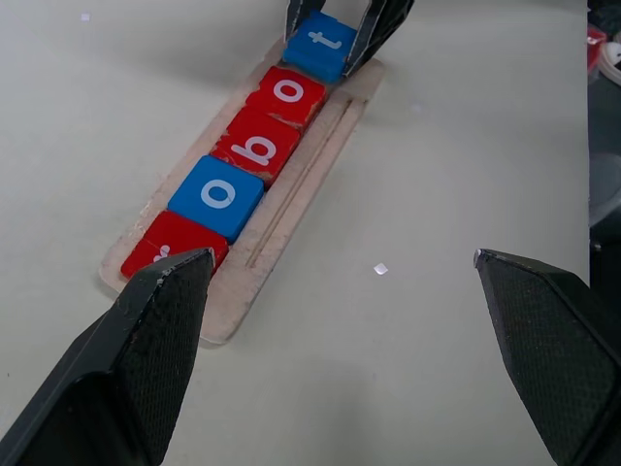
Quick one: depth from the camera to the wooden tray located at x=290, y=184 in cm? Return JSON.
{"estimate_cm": 17.4}

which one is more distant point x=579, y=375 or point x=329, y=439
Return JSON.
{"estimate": "point x=329, y=439"}

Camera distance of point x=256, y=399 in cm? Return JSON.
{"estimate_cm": 13.9}

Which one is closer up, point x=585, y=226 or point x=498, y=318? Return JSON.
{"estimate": "point x=498, y=318"}

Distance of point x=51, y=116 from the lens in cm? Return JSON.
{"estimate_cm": 17.8}

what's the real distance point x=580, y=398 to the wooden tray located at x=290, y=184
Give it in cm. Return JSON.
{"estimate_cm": 13.3}

